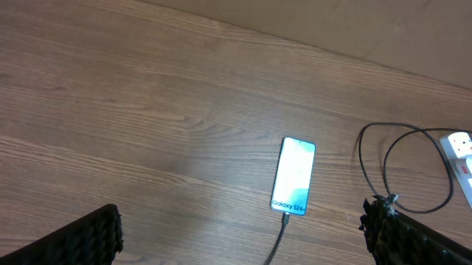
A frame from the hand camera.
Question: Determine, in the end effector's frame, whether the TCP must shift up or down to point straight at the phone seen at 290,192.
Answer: down

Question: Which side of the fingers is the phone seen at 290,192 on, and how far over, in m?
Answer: right 0.114 m

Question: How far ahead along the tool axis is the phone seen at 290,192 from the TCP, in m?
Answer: approximately 0.327 m

